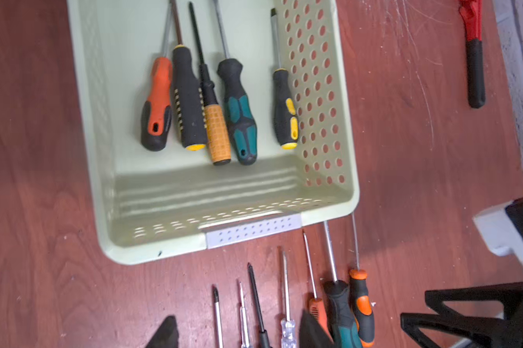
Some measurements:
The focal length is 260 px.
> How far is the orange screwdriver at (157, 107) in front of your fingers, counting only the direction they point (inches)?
7 inches
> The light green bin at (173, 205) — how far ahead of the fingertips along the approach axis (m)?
0.15 meters
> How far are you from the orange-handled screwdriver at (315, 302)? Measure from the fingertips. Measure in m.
0.23 meters
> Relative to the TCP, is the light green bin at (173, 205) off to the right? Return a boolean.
False
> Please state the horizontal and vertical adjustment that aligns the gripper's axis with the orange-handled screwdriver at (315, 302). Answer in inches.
3 inches to the right and 7 inches down
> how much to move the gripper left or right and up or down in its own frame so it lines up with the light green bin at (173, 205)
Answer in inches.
3 inches to the left and 2 inches down
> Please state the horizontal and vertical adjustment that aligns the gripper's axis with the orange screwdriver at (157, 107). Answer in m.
0.08 meters to the left and 0.03 meters up
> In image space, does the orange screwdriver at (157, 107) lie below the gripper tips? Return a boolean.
False
